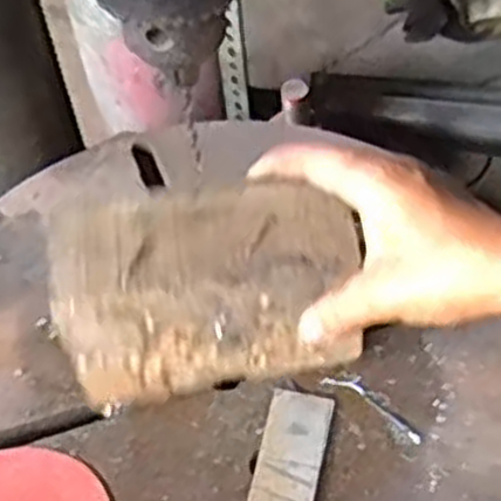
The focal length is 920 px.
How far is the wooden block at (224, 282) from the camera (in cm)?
50.4
